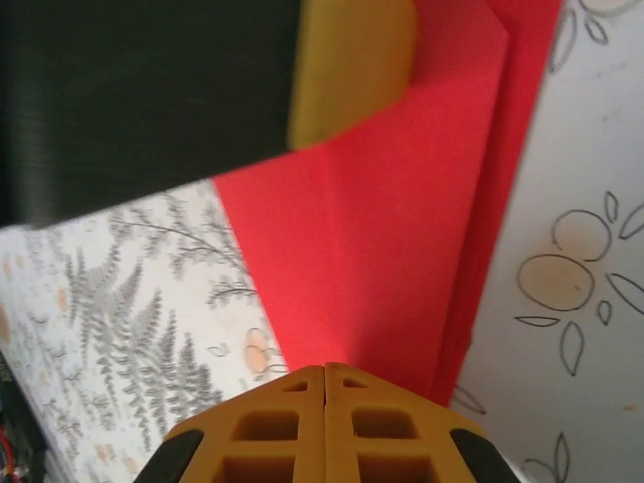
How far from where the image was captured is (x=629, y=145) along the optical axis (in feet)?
0.217

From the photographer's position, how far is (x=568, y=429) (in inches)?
3.06

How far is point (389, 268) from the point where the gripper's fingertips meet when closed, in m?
0.032

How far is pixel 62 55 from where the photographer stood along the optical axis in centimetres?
4.3

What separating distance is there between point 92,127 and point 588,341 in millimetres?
88

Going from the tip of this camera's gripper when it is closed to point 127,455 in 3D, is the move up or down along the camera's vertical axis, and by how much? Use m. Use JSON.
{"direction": "down", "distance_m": 0.084}

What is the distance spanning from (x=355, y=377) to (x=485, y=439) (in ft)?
0.094

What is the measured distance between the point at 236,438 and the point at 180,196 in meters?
0.105

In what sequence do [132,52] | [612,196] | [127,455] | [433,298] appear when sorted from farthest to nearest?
[127,455], [433,298], [612,196], [132,52]

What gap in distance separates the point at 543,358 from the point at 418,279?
30 millimetres

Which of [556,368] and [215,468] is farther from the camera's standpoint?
[556,368]

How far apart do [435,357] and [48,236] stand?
253 mm

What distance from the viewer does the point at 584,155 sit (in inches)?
2.76

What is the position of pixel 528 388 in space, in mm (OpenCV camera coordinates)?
(43, 31, 81)

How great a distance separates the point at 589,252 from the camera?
7.2cm

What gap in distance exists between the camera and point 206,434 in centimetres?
6.3

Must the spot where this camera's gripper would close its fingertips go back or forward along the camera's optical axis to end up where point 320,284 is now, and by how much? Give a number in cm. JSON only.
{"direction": "forward", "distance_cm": 1.8}

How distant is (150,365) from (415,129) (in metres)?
0.164

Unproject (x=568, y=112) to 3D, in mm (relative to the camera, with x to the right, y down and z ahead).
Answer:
(44, -23, 71)

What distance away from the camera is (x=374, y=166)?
94 millimetres

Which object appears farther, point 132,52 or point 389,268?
point 389,268

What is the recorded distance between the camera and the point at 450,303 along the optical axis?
89mm

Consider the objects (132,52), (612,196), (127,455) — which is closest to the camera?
(132,52)

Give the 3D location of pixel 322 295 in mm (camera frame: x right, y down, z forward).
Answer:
(0, 15, 112)

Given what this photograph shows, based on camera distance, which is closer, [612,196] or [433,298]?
[612,196]

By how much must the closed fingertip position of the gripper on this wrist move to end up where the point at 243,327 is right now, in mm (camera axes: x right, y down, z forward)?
(-28, -4, 44)

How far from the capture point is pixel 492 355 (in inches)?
3.35
